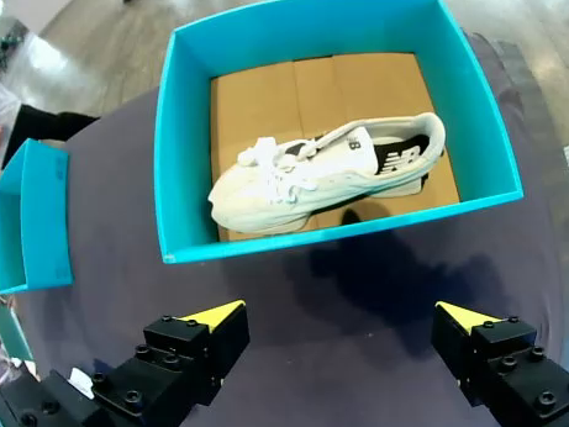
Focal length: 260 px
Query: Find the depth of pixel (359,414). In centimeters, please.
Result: 31cm
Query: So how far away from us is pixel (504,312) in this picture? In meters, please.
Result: 0.29m
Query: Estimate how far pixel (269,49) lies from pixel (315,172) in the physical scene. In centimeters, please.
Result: 24cm
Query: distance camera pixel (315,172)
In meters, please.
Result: 0.25m
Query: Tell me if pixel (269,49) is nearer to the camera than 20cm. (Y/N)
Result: N
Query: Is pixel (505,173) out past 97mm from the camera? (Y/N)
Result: Y
